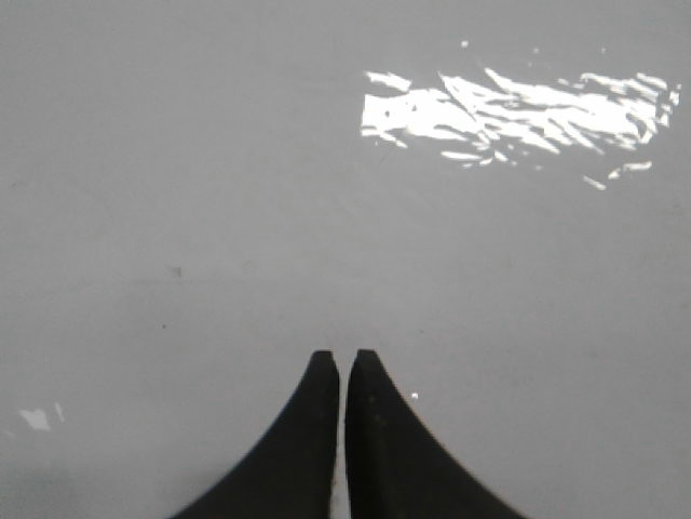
How far do you reckon the board at <216, 216> is from the spot at pixel <39, 123>?
a) 7.0cm
b) 4.0cm
Answer: a) 7.0cm
Say how far the spot at pixel <133, 236> is from the spot at pixel <34, 320>.
a) 8.9cm
b) 5.9cm
c) 2.6cm
d) 4.0cm
Answer: d) 4.0cm
is the board at <216, 216> closer than 10cm to the camera
a) No
b) Yes
Answer: a) No
Range to the spot at pixel <217, 198>?
a) 18.6cm
b) 36.9cm
Answer: a) 18.6cm
How far away from the viewer does the spot at pixel <454, 195> sit?
a) 9.4cm
b) 36.4cm
c) 18.5cm
Answer: c) 18.5cm
Estimate depth: the spot at pixel <374, 215>.
a) 18.4cm
b) 11.7cm
c) 7.4cm
Answer: a) 18.4cm
Camera distance of the spot at pixel <39, 123>?
a) 36.7cm
b) 18.8cm
Answer: b) 18.8cm
